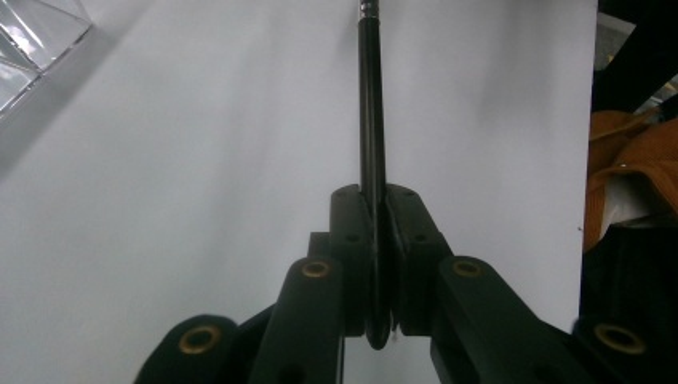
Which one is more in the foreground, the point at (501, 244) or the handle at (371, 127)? handle at (371, 127)
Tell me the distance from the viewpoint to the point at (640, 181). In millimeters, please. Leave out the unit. 241
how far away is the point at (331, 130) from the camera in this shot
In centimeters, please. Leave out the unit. 19.2
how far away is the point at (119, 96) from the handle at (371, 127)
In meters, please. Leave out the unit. 0.149
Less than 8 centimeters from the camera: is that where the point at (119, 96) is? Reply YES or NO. NO
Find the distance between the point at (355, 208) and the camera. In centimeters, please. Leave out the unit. 9.5
